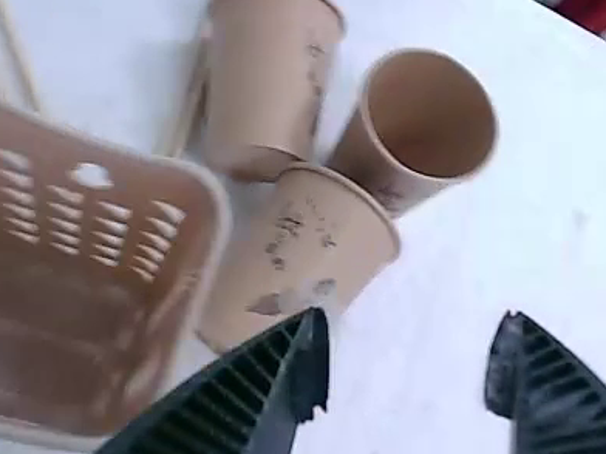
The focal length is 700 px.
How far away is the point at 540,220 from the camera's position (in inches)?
17.20

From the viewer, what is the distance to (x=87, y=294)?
1.091ft

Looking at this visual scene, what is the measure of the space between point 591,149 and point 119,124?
12.20 inches

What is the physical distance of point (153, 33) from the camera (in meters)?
0.40

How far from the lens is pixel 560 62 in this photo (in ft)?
1.60

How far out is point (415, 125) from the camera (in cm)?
36.4

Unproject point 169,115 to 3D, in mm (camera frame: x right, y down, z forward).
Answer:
(-72, -60, 380)

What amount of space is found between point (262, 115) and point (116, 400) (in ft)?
0.48

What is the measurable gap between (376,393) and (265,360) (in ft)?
0.84

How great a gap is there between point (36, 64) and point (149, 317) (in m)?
0.15

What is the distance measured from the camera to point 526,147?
453 mm

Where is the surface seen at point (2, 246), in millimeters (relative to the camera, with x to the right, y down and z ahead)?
(-131, 8, 315)

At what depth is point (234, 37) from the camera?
0.34 meters

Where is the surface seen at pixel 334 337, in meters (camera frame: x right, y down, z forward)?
(0.017, 0.057, 0.366)

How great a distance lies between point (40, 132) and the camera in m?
0.23

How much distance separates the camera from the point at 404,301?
1.267ft

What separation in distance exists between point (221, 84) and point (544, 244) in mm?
227

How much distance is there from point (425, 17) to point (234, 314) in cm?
26.0
